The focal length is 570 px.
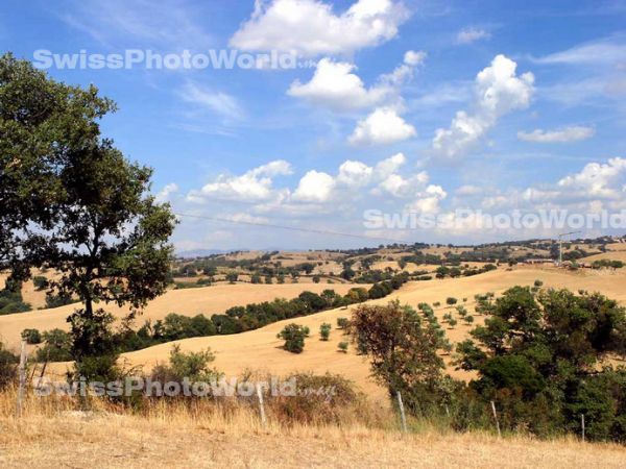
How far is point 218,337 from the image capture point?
62.9 meters

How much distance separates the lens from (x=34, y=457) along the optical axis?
29.1ft

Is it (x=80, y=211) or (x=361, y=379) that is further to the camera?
(x=361, y=379)

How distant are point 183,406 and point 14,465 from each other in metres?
4.99

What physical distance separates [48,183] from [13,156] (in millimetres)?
864

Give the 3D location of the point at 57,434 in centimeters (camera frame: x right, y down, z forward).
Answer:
(-457, 358, 1015)

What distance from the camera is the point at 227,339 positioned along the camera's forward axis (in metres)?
60.8

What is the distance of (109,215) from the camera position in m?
14.5

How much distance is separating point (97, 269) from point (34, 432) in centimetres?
575

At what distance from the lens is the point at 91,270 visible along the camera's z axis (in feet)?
48.4

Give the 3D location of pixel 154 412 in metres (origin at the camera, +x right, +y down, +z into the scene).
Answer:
(-3.56, 4.00, 12.76)

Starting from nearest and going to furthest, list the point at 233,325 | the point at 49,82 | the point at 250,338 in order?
the point at 49,82, the point at 250,338, the point at 233,325

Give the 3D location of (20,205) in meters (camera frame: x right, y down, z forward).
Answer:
(-6.48, -0.64, 12.55)

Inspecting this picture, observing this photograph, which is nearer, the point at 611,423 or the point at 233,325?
the point at 611,423

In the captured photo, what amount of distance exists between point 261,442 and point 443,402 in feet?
35.6

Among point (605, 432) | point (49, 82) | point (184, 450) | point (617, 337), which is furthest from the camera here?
point (617, 337)

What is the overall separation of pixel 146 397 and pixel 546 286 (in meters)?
75.6

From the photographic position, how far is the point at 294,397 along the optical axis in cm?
1433

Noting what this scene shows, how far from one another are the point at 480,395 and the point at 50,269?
1662cm

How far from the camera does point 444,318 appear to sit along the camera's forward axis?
58688 mm

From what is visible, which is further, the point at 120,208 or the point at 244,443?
the point at 120,208

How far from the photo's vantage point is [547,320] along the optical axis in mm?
31016

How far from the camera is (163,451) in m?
9.88
